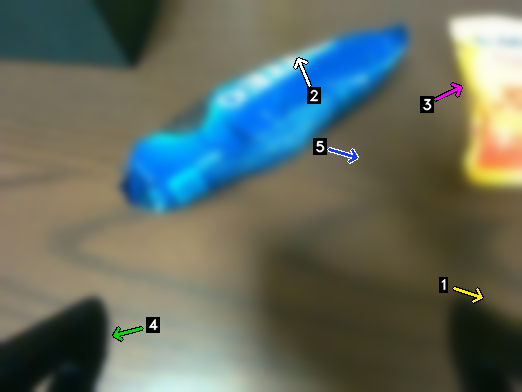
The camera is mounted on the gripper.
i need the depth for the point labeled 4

Estimated at 19.1 centimetres.

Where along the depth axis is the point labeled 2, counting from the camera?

I'd estimate 20.2 centimetres.

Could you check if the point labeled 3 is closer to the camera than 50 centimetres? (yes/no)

yes

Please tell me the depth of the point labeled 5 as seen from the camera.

Approximately 21.8 centimetres.

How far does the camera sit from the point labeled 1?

18.1 centimetres or so.

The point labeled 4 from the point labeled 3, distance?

Estimated: 26.2 centimetres.

